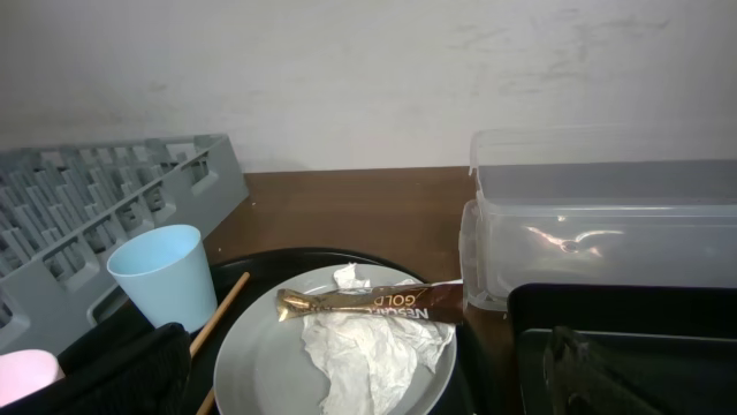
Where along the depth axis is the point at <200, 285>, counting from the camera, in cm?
Somewhere near 33.5 cm.
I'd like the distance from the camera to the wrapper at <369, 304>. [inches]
Estimated at 11.4 in.
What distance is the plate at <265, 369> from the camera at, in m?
0.301 m from the camera.
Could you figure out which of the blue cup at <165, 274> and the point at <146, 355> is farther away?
The farther one is the blue cup at <165, 274>.
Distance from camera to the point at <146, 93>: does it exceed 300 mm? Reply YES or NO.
YES
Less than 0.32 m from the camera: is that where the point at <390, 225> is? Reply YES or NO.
NO
